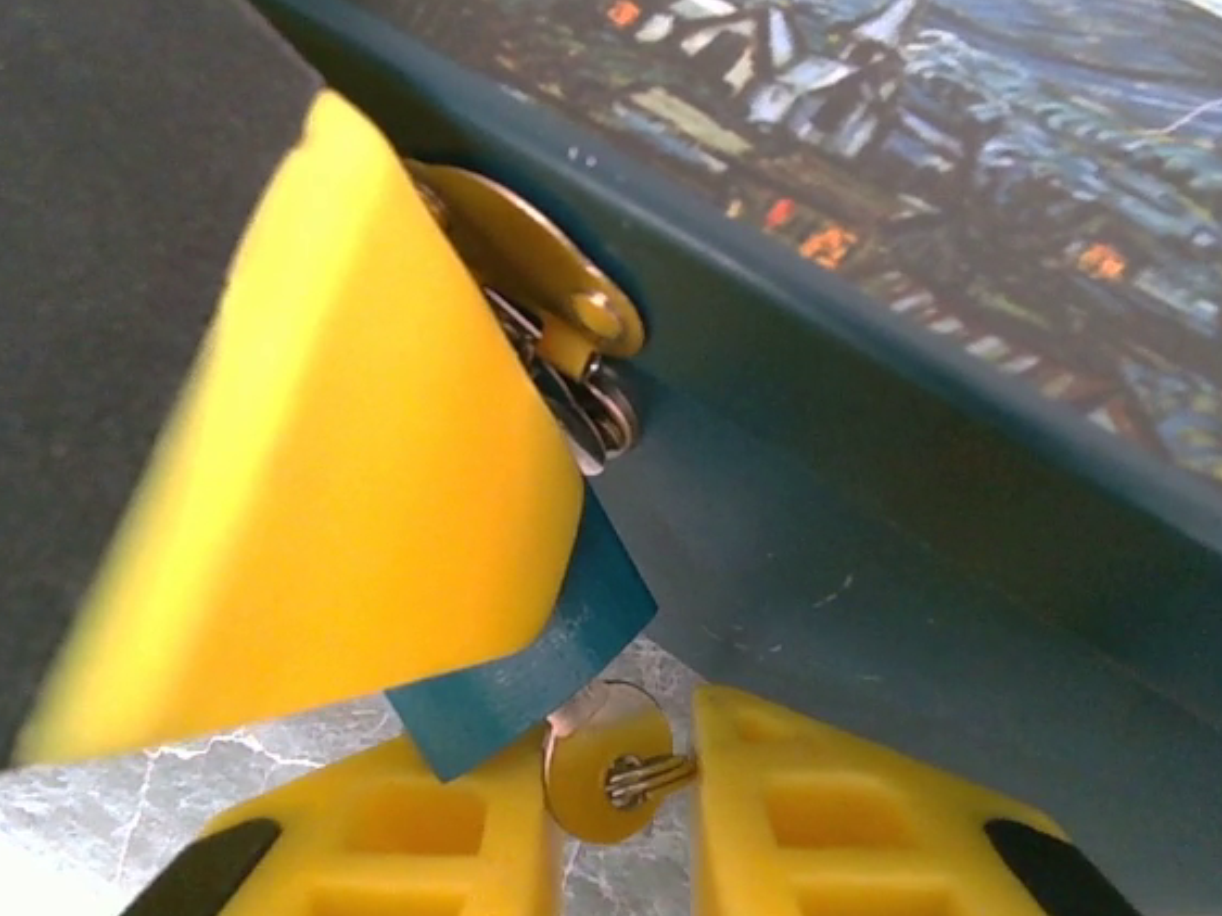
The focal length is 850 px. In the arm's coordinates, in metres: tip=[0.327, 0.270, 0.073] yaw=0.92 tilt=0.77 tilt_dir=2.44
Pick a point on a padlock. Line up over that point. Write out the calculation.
Padlock: pixel (617, 773)
Going straight down, the gripper lands at: (632, 728)
Offset right in the image ≈ -0.003 m
Offset up in the image ≈ -0.003 m
Image right, in the arm's axes = (cos(yaw), sin(yaw)) = (cos(0.92), sin(0.92)) = (0.606, 0.796)
Image up, in the arm's axes = (-sin(yaw), cos(yaw)) = (-0.796, 0.606)
Move = offset right · image right + offset up · image up = -0.003 · (0.606, 0.796) + (-0.003) · (-0.796, 0.606) = (0.001, -0.004) m
New position = tip + move = (0.327, 0.270) + (0.001, -0.004) = (0.328, 0.266) m
Distance to move = √(0.001² + (-0.004)²) = 0.004 m
Lined up before moving (within 0.02 m)? 0.004 < 0.02, so yes
